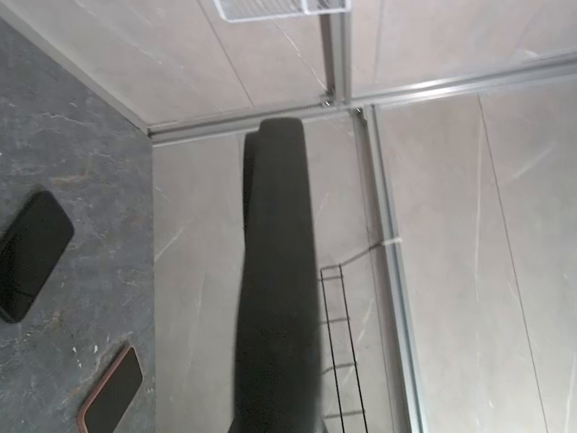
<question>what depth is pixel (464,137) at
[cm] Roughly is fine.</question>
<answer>80cm.</answer>
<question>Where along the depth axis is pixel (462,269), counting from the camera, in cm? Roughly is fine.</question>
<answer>76cm.</answer>
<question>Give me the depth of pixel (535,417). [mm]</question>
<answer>694mm.</answer>
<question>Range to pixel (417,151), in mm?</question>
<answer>810mm.</answer>
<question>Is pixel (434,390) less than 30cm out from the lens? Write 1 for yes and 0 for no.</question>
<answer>0</answer>
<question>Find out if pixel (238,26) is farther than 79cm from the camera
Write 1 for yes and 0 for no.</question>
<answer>0</answer>
